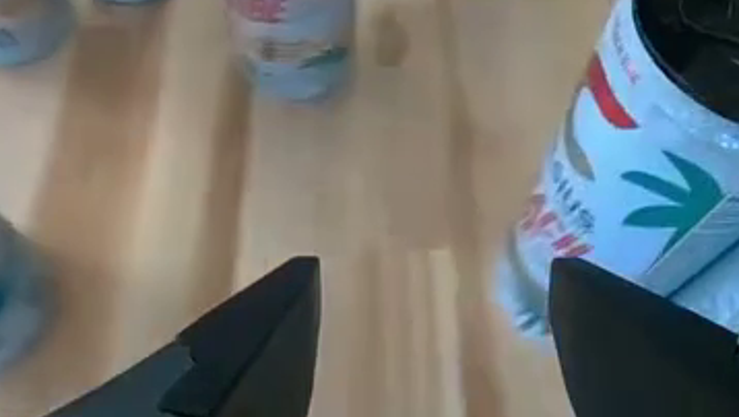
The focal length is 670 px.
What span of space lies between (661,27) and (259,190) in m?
0.189

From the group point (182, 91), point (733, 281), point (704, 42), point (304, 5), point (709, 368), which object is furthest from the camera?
point (182, 91)

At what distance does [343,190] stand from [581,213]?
0.430 feet

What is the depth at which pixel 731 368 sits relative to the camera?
0.223ft

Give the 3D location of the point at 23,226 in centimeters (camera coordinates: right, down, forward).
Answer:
(-14.3, 0.7, 27.9)

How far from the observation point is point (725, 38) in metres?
0.134

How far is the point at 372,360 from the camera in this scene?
10.12 inches

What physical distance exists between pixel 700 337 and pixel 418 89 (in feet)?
0.807

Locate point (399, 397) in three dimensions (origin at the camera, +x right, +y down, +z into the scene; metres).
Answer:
(0.011, 0.070, 0.251)

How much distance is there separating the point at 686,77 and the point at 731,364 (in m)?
0.079

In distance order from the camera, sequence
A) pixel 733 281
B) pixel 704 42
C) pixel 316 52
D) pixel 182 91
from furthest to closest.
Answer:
1. pixel 182 91
2. pixel 316 52
3. pixel 733 281
4. pixel 704 42

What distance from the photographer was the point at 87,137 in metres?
0.298

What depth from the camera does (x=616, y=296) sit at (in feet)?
0.288

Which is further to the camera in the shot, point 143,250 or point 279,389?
point 143,250

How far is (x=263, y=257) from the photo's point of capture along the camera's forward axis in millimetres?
275

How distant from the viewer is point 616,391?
84 mm

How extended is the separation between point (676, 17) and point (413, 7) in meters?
0.212

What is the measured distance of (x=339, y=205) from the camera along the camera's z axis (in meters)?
0.285

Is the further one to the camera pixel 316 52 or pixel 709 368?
pixel 316 52

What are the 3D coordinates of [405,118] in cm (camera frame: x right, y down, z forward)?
(1.7, -4.1, 30.4)

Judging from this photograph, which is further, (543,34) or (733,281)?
(543,34)

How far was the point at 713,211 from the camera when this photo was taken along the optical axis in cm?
15.0

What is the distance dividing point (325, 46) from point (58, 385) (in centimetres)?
16.5
